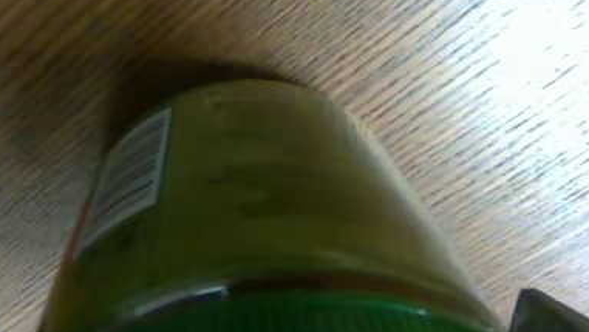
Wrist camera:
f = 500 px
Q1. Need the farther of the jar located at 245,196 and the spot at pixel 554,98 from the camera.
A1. the spot at pixel 554,98

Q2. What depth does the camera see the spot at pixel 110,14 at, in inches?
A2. 3.6 inches

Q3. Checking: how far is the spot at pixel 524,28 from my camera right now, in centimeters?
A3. 10.5 centimeters

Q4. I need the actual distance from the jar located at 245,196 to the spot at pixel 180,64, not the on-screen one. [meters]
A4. 0.047 meters

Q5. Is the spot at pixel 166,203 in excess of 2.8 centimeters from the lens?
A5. yes

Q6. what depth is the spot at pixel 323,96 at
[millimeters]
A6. 103 millimeters

